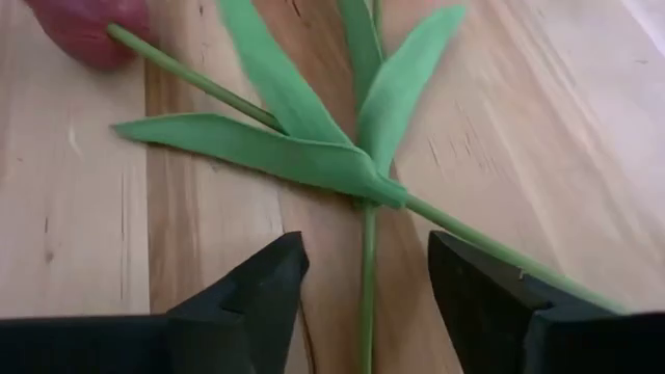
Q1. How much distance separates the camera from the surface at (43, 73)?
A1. 129 mm

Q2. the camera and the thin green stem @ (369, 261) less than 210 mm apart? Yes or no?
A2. Yes

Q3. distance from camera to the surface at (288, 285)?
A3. 84 mm

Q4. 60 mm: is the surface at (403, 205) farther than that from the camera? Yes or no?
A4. Yes

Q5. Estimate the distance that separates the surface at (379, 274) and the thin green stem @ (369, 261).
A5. 5 mm

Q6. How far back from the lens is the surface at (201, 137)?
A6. 115 mm

